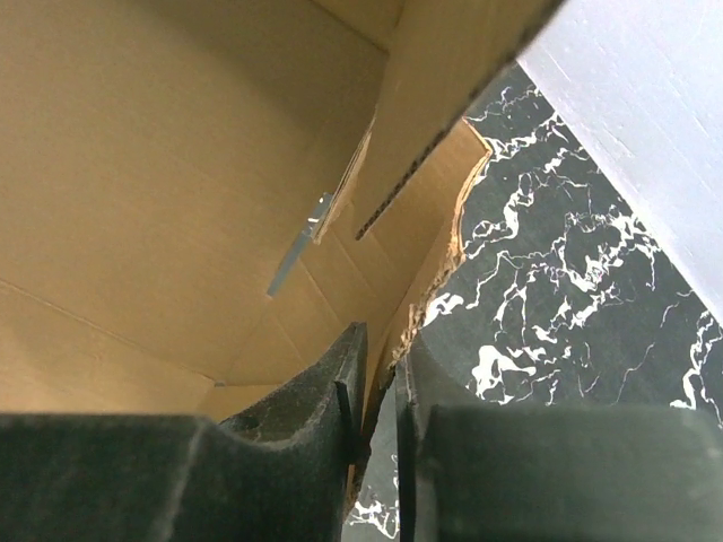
Let me check the distance from the surface at column 484, row 188 to the surface at column 517, row 226. (in centimetres)

Roughly 4.4 centimeters

If I'm looking through this camera, how far away is the surface at column 494, row 131, in centimetres?

Roughly 45.4 centimeters

Say the depth of the surface at column 480, row 256. (in centimetres)

Roughly 37.5 centimeters

Tell me how far into the scene the surface at column 484, row 188 sits, measured from the camera. (in centimetres)

Roughly 41.2 centimeters

